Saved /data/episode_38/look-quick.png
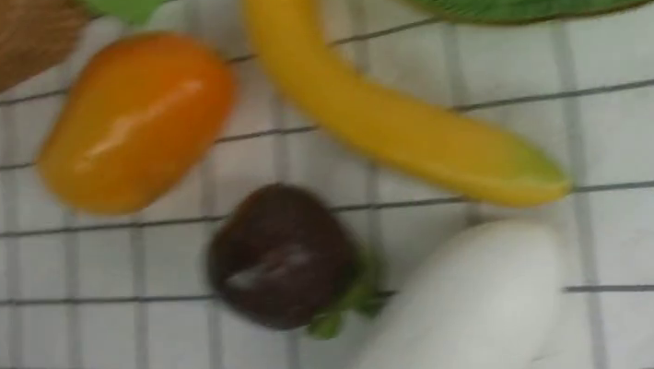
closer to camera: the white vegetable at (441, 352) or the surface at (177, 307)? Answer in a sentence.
It looks like the white vegetable at (441, 352) is nearer.

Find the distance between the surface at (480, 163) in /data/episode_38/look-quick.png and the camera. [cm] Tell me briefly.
Somewhere near 32.7 cm.

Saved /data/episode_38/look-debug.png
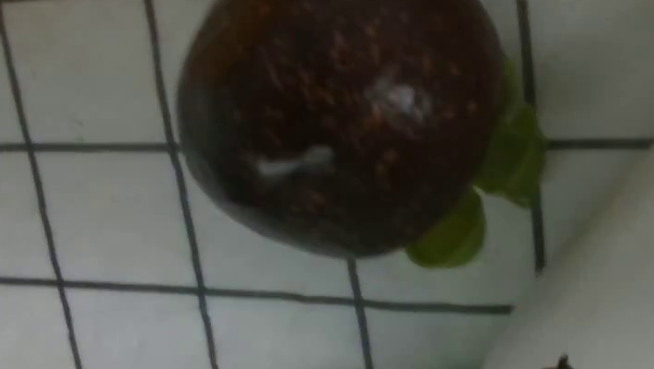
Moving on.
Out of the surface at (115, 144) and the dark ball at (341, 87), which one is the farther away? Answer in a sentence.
I'd go with the surface at (115, 144).

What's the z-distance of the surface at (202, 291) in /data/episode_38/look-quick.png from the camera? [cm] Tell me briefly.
Estimated at 40.9 cm.

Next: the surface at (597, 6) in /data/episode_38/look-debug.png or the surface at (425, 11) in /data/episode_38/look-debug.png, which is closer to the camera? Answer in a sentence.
Pretty sure it's the surface at (425, 11) in /data/episode_38/look-debug.png.

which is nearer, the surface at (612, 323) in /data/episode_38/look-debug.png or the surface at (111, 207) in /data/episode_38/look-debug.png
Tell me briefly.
Looks like the surface at (612, 323) in /data/episode_38/look-debug.png.

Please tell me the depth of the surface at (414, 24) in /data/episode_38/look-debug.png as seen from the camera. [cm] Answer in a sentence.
It's roughly 13.9 cm from the lens.

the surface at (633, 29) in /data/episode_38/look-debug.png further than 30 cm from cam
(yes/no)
no

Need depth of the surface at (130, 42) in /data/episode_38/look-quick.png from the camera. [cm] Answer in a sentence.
The camera is 40.8 cm from the surface at (130, 42) in /data/episode_38/look-quick.png.

